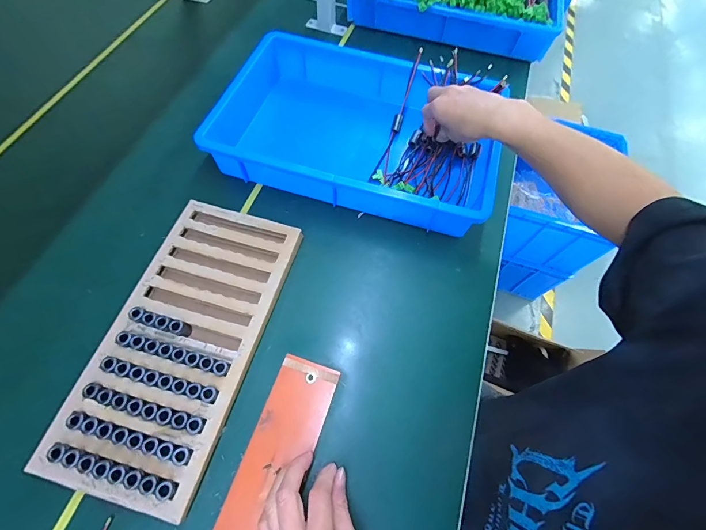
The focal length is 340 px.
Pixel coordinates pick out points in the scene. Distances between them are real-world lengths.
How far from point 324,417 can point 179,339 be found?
0.20 meters

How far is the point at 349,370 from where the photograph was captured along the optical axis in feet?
1.43

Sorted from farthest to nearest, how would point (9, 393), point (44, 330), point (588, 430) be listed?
1. point (44, 330)
2. point (9, 393)
3. point (588, 430)

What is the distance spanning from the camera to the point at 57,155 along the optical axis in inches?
22.21

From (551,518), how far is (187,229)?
19.82 inches

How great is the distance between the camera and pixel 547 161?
41.0 centimetres

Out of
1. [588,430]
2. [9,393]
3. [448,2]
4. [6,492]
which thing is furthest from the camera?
[448,2]

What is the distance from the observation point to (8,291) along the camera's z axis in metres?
0.48

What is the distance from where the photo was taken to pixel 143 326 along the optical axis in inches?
16.57

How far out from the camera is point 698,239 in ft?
1.00

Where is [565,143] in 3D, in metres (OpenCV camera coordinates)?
(0.244, -0.139, 0.394)

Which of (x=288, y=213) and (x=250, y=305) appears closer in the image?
(x=250, y=305)

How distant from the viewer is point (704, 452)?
0.636ft

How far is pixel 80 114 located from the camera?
610mm

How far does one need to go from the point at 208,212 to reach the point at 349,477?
0.39 meters

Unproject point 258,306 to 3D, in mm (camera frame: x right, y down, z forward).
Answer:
(-121, 53, 442)

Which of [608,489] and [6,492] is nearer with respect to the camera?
[608,489]

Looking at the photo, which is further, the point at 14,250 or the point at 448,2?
the point at 448,2

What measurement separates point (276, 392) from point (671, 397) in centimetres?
36.0

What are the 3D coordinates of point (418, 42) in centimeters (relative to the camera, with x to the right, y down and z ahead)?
(13.6, -45.8, 70.8)

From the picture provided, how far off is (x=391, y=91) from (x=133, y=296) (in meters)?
0.52

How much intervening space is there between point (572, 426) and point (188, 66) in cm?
83.2

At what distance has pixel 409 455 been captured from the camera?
15.97 inches
